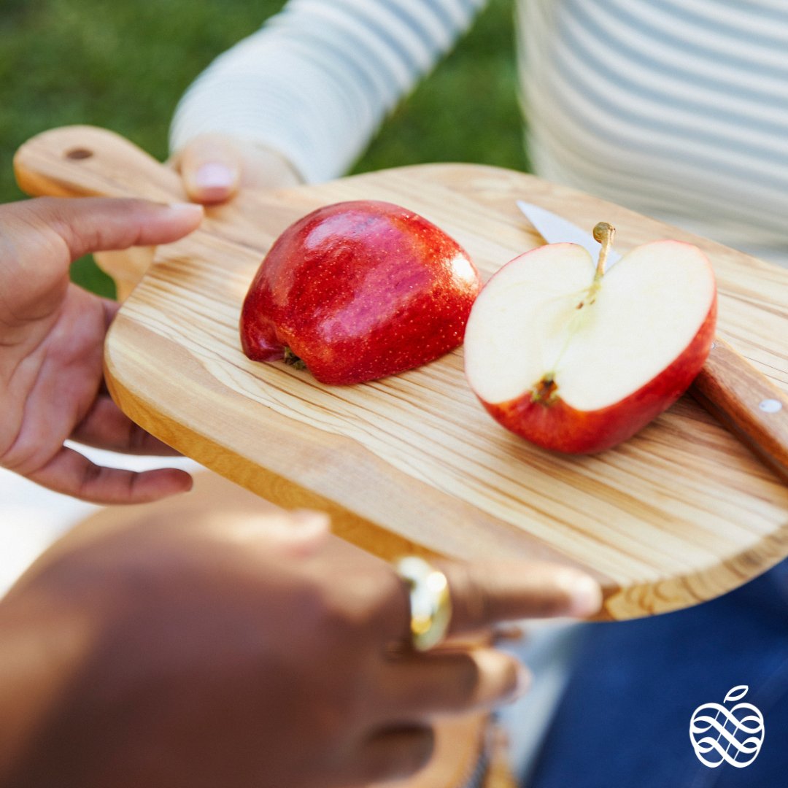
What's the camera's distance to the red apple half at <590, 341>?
Looks like 35.4 cm.
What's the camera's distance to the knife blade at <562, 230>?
Looks like 42.2 cm.
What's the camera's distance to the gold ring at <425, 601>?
Looks like 36.2 cm.
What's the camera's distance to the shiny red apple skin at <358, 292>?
Looks like 38.4 cm.
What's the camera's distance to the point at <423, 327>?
Looks like 38.7 cm.
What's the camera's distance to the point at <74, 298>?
Looks like 44.8 cm.
